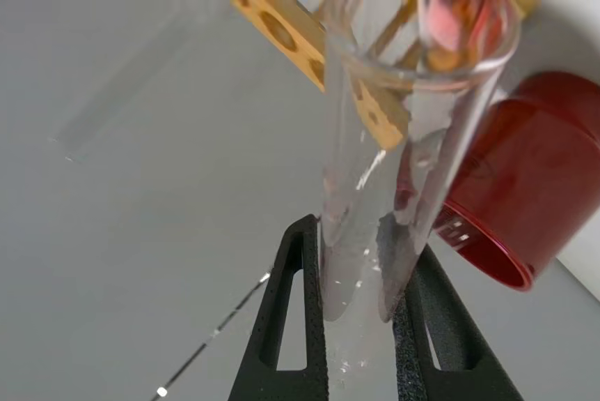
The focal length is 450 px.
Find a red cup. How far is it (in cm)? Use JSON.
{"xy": [555, 145], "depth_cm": 20.5}
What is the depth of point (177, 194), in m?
0.41
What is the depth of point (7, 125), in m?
0.39
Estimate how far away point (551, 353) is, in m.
0.44
